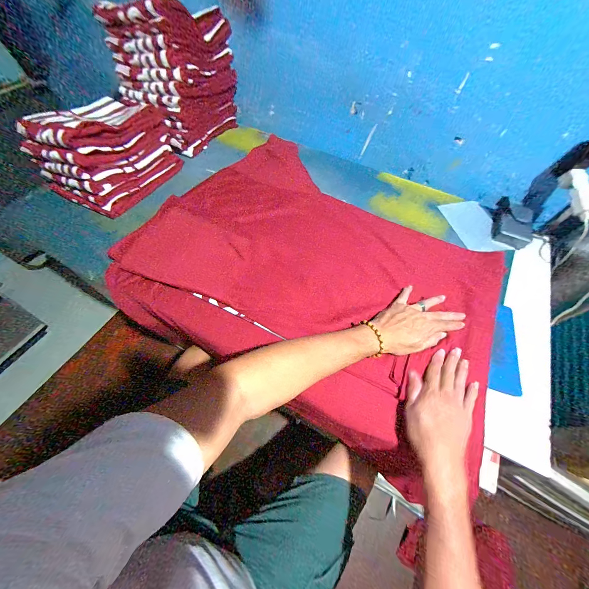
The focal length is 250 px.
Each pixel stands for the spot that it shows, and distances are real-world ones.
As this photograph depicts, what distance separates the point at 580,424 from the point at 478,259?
53.8cm

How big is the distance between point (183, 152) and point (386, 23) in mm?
597

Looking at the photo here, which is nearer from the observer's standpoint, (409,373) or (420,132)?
(409,373)

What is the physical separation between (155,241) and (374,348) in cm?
53.0

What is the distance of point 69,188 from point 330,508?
92.3cm

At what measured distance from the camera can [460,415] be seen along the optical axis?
38.8 centimetres

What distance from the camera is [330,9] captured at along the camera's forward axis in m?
0.628

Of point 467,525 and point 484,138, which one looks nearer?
point 467,525

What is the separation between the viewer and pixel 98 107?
0.672 m

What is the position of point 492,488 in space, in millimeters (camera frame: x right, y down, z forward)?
(305, 300, 393)

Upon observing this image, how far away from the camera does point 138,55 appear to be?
2.083 ft

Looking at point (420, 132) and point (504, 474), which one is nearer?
point (420, 132)

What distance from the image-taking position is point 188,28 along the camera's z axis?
614mm

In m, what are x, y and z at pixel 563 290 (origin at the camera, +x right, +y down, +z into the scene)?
(0.671, -0.011, 0.636)

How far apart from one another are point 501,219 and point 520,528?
978mm

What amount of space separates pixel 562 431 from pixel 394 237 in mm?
725

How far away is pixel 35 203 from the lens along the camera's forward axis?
0.645 meters

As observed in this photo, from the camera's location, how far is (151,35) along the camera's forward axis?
593mm

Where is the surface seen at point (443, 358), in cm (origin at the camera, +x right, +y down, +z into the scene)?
(26.1, 11.3, 44.7)

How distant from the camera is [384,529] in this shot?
0.896m

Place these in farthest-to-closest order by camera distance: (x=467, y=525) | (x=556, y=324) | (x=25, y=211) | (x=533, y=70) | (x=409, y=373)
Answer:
1. (x=556, y=324)
2. (x=25, y=211)
3. (x=533, y=70)
4. (x=409, y=373)
5. (x=467, y=525)

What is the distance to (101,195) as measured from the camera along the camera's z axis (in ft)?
1.975

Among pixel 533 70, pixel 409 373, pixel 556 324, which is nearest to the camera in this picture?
pixel 409 373
